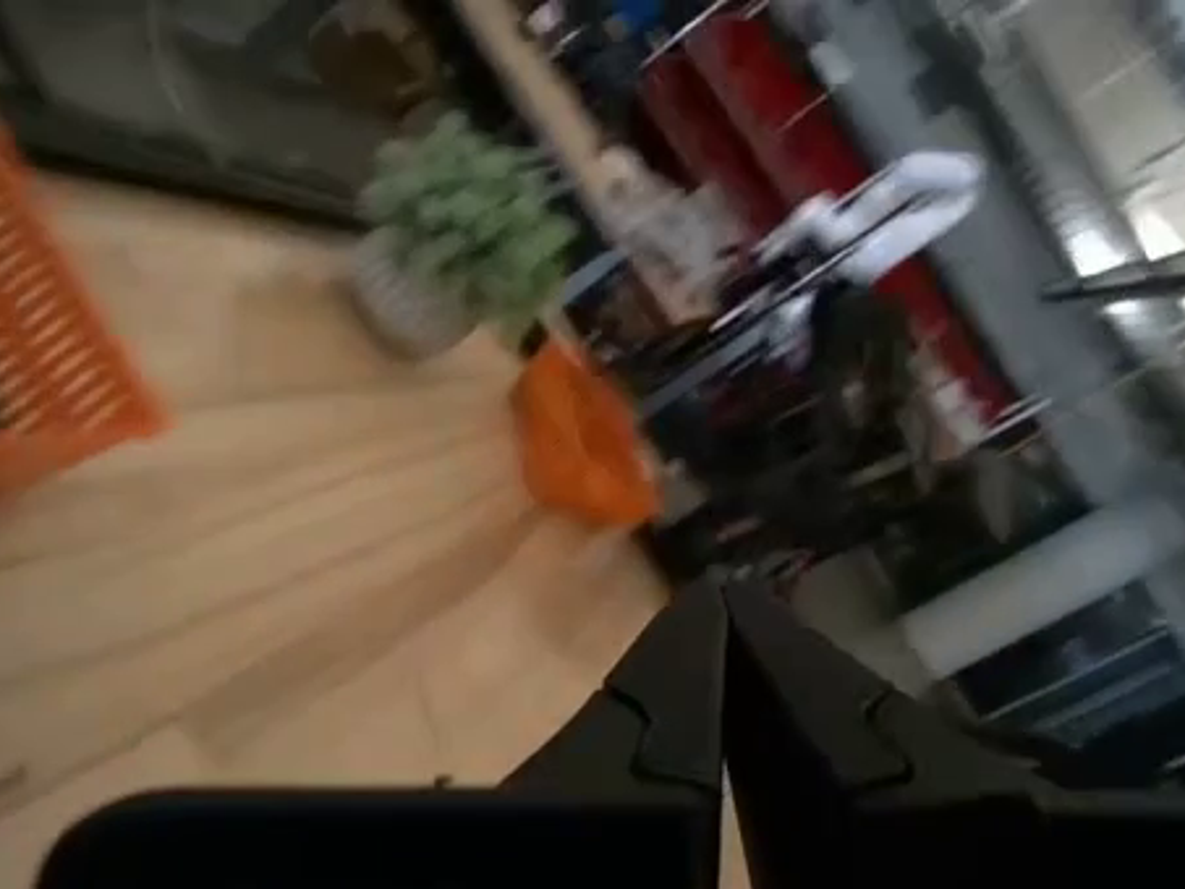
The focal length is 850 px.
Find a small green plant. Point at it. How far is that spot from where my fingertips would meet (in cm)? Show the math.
Where the fingertips would meet: at (727, 627), depth ≈ 11.0 cm
Small green plant: at (461, 186), depth ≈ 54.0 cm
Ahead = object depth - fingertip depth = 54.0 - 11.0 = 43.0 cm
Right of the fingertips ≈ -13.0 cm
Down from the fingertips ≈ -20.6 cm
Distance = sqrt(ahead^2 + right^2 + down^2) = sqrt(43.0^2 + (-13.0)^2 + (-20.6)^2) = 49.4 cm
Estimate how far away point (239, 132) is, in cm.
244.5
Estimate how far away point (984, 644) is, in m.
4.553
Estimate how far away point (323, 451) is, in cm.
45.6
